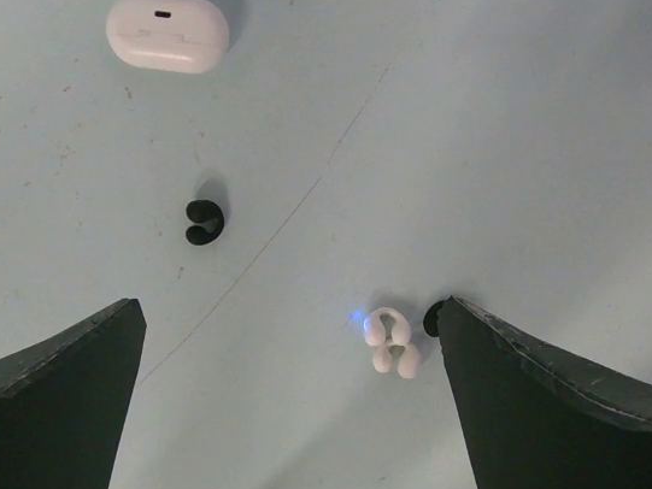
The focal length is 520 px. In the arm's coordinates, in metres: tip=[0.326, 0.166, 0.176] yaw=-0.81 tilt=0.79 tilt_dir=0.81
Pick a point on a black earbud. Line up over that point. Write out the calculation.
Black earbud: at (204, 212)
Going straight down, the gripper lands at: (306, 249)
Gap right in the picture ~ -0.060 m
Gap up in the picture ~ 0.023 m
Picture right, in the arm's axes = (cos(yaw), sin(yaw)) = (cos(-0.81), sin(-0.81)) = (0.689, -0.724)
Picture up, in the arm's axes = (-sin(yaw), cos(yaw)) = (0.724, 0.689)
Move = gap right * picture right + gap up * picture up = -0.060 * (0.689, -0.724) + 0.023 * (0.724, 0.689) = (-0.025, 0.059) m
New position = tip + move = (0.326, 0.166) + (-0.025, 0.059) = (0.301, 0.225) m
Length of the move = sqrt((-0.025)**2 + 0.059**2) = 0.064 m
Already lined up (within 0.02 m)? 0.064 >= 0.02, so no
